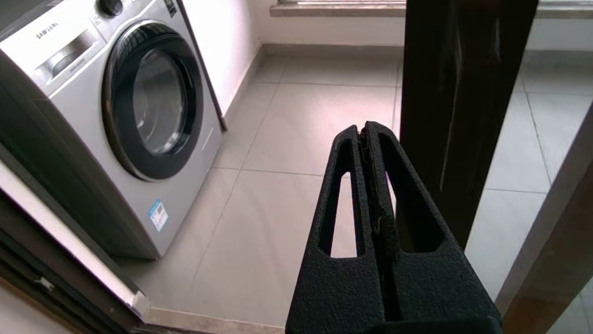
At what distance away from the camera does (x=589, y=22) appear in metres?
1.792

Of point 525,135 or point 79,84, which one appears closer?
point 79,84

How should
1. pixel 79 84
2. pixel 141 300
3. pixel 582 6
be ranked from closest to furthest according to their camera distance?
1. pixel 79 84
2. pixel 141 300
3. pixel 582 6

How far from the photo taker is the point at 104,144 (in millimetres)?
1147

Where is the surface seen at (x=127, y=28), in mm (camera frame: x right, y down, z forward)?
(-503, -413, 1195)

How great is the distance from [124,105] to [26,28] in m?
0.310

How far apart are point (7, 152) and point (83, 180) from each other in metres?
0.306

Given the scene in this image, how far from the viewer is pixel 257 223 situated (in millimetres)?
1577

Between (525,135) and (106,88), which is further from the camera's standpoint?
(525,135)

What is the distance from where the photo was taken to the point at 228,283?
141.7 cm

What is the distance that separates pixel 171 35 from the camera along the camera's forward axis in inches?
54.83

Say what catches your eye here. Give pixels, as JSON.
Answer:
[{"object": "dark door stile", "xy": [470, 50]}]

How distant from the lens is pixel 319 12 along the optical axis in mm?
2198

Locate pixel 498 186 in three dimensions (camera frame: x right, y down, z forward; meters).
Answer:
(0.790, 0.076, 1.475)

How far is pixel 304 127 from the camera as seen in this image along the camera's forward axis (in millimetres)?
1934

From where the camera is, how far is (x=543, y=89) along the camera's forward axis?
5.844ft

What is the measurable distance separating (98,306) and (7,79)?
63.9cm

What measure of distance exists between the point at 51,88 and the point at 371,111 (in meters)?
1.355
